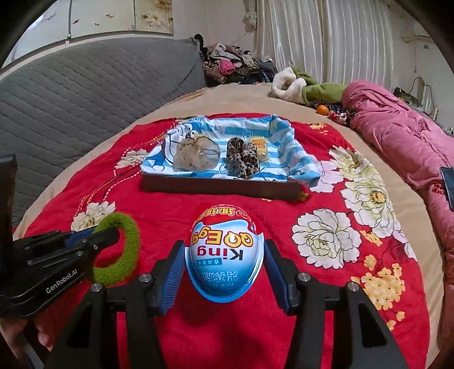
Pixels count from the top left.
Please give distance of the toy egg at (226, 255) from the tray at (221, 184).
About 22 cm.
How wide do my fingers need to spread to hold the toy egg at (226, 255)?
Probably around 5 cm.
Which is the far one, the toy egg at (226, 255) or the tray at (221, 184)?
The tray, it's more distant.
